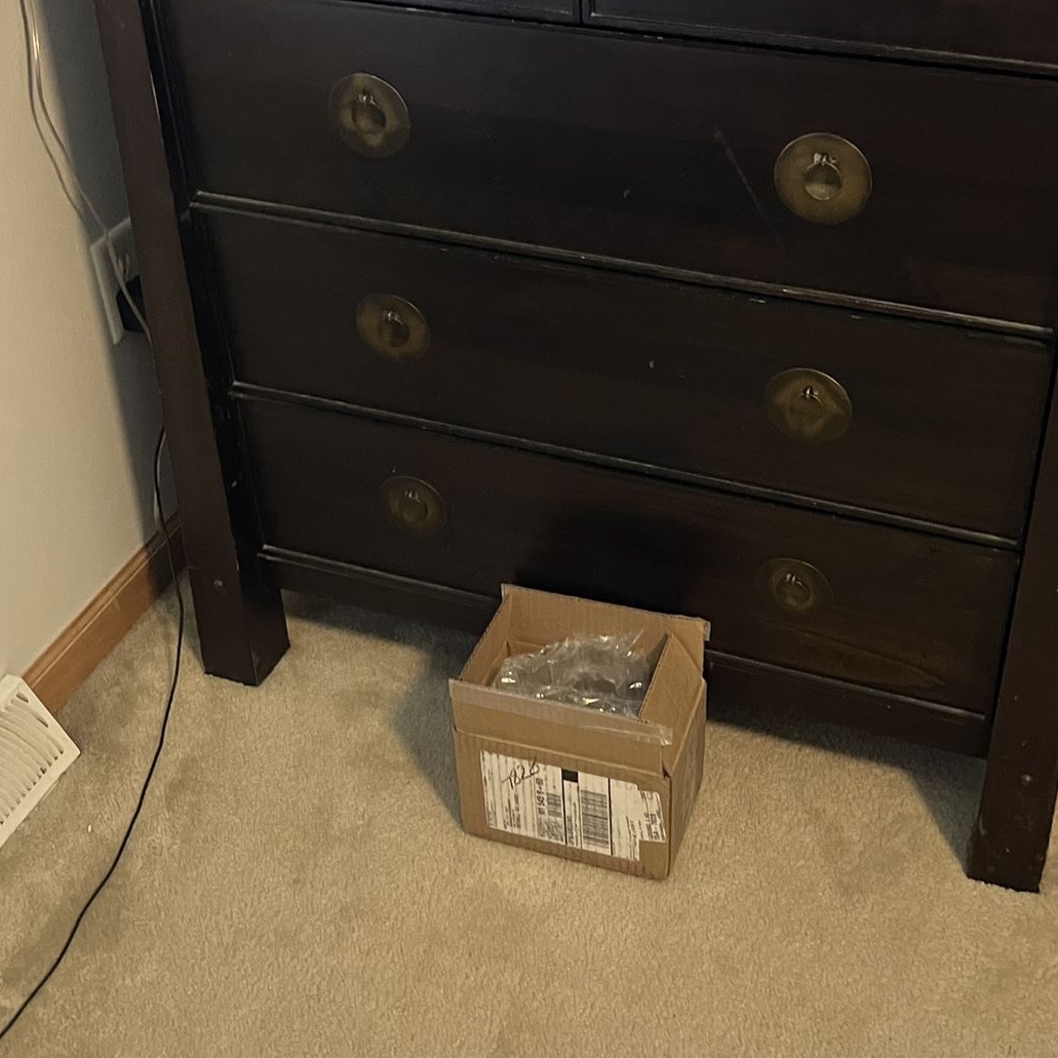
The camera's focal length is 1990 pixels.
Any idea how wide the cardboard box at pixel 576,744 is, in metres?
0.237 metres
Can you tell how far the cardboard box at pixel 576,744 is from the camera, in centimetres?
171.9 centimetres
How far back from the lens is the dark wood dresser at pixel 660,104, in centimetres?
154.2 centimetres
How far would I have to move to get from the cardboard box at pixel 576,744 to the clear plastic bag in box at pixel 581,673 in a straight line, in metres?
0.121 metres
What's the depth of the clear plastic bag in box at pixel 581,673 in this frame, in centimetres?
183.2 centimetres
